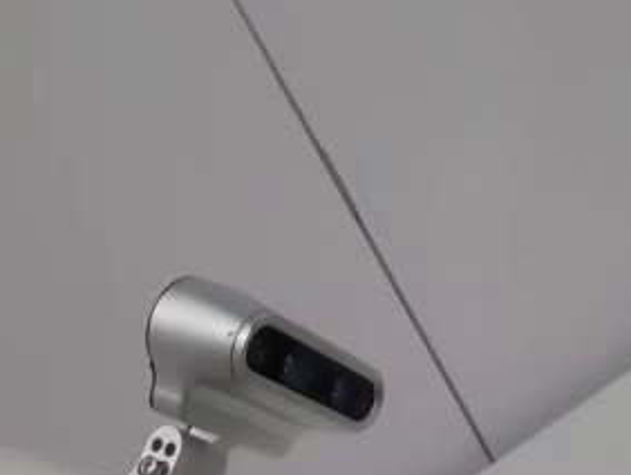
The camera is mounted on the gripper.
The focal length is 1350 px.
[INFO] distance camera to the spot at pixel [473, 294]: 35.9 in.
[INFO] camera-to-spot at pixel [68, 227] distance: 33.5 in.
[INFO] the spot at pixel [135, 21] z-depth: 33.7 in.
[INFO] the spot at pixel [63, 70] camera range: 33.4 in.
